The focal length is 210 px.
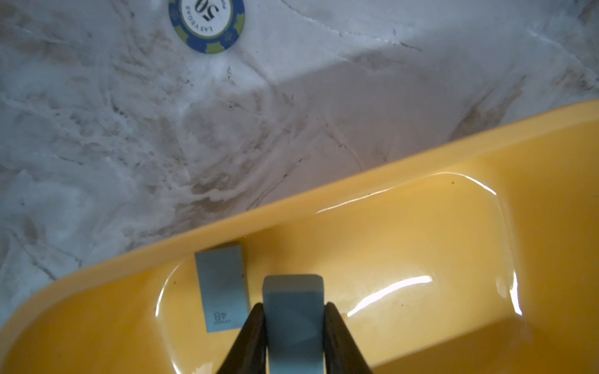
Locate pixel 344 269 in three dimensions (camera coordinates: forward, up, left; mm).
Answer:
(123, -41, -28)

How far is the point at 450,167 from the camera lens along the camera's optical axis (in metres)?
0.118

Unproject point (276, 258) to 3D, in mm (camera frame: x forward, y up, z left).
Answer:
(121, -34, 11)

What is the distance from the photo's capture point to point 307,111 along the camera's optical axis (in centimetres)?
11.8

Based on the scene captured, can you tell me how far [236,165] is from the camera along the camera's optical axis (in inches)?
4.72

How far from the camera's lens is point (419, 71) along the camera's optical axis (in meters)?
0.118

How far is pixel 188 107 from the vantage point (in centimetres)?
11.6

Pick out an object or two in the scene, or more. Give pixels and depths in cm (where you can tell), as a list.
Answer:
- yellow storage box (292, 202)
- blue eraser (292, 290): 8.2 cm
- poker chip (206, 22): 11.1 cm

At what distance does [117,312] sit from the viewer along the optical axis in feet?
0.333

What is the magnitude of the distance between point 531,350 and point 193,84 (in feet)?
0.796

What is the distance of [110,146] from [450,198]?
0.638 ft

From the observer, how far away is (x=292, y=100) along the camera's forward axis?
0.385 feet

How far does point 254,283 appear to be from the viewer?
0.122 metres

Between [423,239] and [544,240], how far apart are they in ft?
0.187

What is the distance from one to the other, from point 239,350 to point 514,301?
16.5 cm
